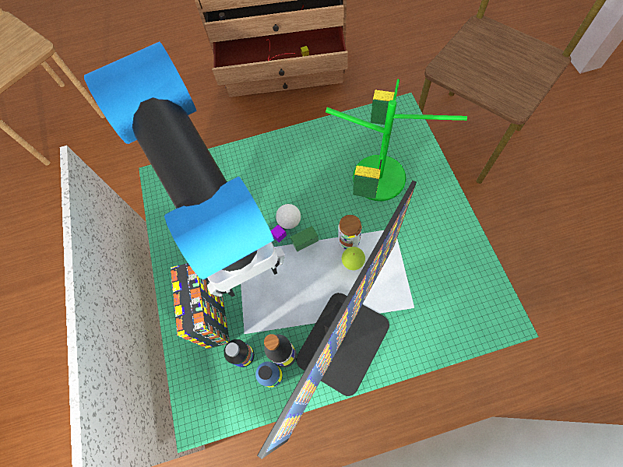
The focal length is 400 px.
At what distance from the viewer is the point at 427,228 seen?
1140mm

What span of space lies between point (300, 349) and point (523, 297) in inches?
44.08

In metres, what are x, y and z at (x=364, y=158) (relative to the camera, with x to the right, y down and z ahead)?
(0.164, -0.232, 1.232)

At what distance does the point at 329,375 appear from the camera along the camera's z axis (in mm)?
987

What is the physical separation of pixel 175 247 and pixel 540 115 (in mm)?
1892

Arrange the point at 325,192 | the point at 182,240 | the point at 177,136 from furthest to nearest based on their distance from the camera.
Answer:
the point at 325,192
the point at 177,136
the point at 182,240

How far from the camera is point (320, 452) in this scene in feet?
4.870

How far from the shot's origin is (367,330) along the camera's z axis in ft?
3.362

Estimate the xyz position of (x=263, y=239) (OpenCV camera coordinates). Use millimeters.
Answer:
(-67, 8, 555)

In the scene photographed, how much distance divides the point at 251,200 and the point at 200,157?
99 mm

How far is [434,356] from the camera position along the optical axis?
3.285ft

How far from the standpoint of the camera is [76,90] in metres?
2.284

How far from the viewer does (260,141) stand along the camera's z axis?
4.252ft

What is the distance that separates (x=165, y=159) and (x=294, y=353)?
1.992ft

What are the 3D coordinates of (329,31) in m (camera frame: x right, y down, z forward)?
(0.088, -1.012, 1.999)

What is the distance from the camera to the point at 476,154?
195.6 cm

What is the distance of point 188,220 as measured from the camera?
522 millimetres

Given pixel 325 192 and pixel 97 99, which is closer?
pixel 97 99

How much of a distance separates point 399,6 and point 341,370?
2256mm

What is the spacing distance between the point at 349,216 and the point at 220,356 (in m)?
0.493

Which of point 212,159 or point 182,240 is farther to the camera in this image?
point 212,159

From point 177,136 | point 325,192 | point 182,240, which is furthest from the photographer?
point 325,192
